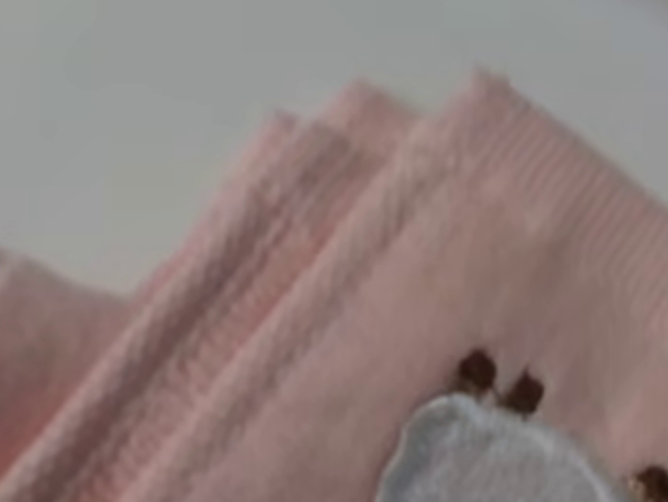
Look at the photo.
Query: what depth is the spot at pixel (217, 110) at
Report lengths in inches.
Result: About 7.5 in.
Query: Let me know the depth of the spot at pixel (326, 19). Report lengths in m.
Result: About 0.194 m.
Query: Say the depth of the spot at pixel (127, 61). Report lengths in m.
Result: About 0.194 m.
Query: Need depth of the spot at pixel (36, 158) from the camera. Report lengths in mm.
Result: About 192 mm.
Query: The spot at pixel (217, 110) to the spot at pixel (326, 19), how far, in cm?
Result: About 2.2 cm.
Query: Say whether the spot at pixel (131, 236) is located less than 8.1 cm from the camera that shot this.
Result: No.
